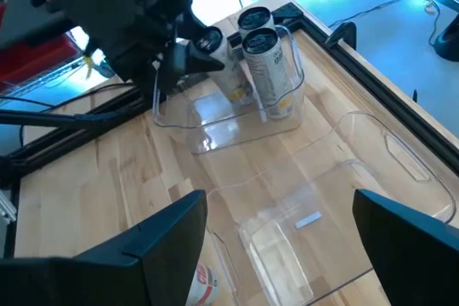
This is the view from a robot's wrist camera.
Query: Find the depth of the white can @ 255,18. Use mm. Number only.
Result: 426
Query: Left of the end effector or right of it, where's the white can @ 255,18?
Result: left
